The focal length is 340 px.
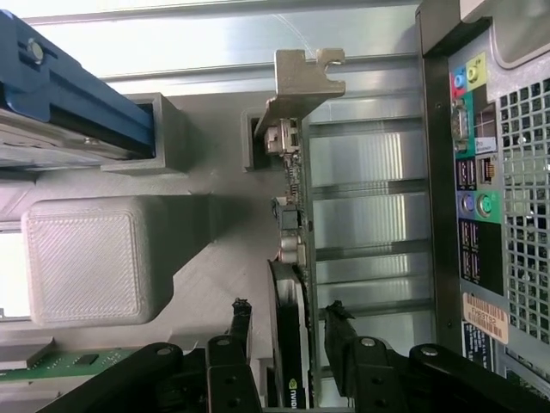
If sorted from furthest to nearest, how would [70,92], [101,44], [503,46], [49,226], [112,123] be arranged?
1. [101,44]
2. [503,46]
3. [112,123]
4. [70,92]
5. [49,226]

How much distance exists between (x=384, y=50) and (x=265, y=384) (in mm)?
216

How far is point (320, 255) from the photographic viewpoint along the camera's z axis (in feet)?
0.725

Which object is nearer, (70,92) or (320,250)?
(70,92)

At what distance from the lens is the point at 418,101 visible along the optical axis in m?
0.212

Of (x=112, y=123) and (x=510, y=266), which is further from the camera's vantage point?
(x=510, y=266)

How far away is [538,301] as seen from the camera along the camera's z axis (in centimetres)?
14.6

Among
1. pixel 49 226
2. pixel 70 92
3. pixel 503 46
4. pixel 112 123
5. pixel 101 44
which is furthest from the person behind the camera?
pixel 101 44

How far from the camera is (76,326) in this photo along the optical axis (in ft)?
0.240

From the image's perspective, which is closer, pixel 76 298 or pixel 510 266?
pixel 76 298

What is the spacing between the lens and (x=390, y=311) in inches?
8.78

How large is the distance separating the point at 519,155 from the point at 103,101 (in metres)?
0.174

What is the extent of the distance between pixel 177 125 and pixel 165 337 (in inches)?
5.25

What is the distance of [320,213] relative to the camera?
0.719 feet

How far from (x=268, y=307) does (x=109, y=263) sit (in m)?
0.159

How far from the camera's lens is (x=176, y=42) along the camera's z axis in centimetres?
21.1

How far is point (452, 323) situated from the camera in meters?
0.207

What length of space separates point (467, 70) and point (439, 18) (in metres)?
0.031

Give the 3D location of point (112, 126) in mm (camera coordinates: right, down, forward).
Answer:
(-64, -33, 132)

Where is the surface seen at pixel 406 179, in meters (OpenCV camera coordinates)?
(0.085, -0.020, 0.217)

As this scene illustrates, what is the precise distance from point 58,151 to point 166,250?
92 mm

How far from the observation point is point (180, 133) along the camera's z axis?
0.642 ft

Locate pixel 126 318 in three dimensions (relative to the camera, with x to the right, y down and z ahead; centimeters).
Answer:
(-3.2, 2.3, 7.2)
